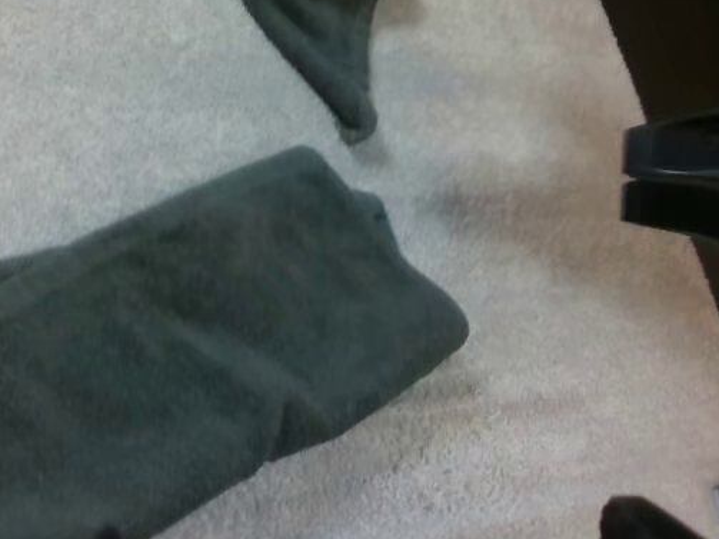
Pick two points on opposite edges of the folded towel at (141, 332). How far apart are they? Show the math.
True size ~ 13.6 cm
Endpoints: (106, 229), (200, 504)
Size in pixels = sqrt((200 - 106)**2 + (504 - 229)**2) = 291 px
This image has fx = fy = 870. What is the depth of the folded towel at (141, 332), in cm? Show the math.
Distance from the camera = focal length * true size / size in pixels = 870 * 13.6 / 291 = 40.7 cm
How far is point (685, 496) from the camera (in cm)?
55.4
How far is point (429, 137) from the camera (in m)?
0.567
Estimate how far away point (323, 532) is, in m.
0.411
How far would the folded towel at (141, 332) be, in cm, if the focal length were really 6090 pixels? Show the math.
Distance from the camera = focal length * true size / size in pixels = 6090 * 13.6 / 291 = 284.6 cm
